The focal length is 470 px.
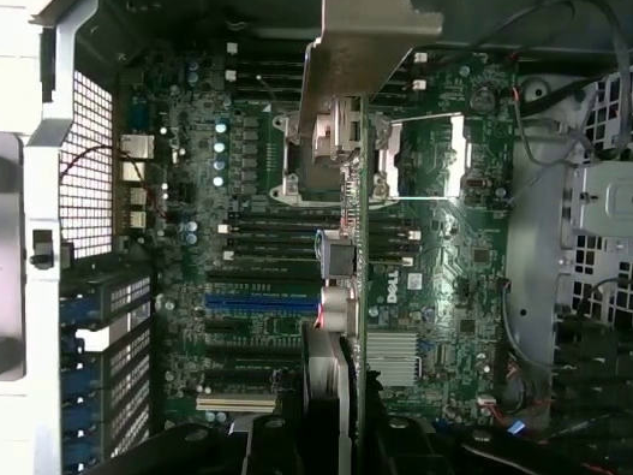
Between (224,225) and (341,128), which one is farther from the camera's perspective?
(224,225)

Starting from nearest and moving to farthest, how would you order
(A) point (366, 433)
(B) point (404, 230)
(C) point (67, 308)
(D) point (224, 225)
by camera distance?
(A) point (366, 433) < (C) point (67, 308) < (D) point (224, 225) < (B) point (404, 230)

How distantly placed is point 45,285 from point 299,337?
206mm

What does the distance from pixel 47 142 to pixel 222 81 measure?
17.3 centimetres

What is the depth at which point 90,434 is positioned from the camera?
26.9cm

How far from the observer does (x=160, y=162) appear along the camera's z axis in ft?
1.213

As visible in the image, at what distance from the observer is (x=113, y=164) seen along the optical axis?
1.094 ft

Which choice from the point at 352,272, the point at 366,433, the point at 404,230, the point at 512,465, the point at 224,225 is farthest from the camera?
the point at 404,230

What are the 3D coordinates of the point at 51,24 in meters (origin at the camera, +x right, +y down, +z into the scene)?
(-0.133, -0.107, 0.233)

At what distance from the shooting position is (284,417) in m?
0.113

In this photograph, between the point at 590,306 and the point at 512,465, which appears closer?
the point at 512,465

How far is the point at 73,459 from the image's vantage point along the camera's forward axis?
0.842ft

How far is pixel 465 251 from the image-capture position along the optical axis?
38.8 cm

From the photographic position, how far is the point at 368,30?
0.093m

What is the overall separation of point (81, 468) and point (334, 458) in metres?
0.224

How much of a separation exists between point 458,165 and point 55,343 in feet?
0.892

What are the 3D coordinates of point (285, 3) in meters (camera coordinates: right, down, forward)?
(-0.021, -0.156, 0.317)

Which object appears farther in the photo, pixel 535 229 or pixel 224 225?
pixel 535 229

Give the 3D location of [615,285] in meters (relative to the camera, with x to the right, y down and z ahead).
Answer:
(0.222, 0.036, 0.355)

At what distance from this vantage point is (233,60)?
358 millimetres

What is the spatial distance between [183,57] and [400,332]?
0.278 meters

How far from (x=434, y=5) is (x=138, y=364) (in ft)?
1.053

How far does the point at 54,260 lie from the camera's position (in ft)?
0.738
